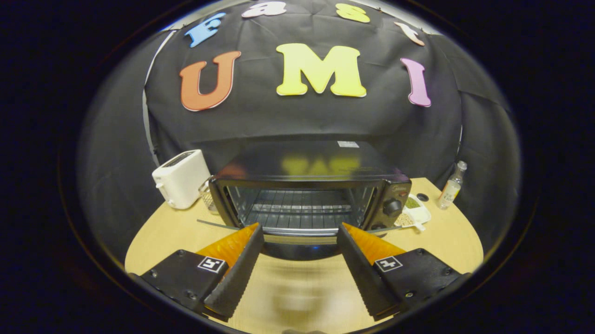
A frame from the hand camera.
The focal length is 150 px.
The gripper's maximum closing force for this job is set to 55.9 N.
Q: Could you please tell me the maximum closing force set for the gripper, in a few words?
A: 55.9 N
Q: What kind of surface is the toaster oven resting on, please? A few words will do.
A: A light wood-coloured tabletop
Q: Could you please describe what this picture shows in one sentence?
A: A wide-angle view shows a two-fingered gripper facing a black toaster oven on a table, with a white toaster to the left, a clear bottle to the right, and colourful letters on a dark cloth behind.
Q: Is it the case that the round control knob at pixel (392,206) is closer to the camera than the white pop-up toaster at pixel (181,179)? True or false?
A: true
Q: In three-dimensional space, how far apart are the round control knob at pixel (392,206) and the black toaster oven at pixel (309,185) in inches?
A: 5.7 inches
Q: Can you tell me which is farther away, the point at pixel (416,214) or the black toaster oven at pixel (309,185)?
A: the point at pixel (416,214)
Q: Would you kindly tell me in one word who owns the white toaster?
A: Unknown
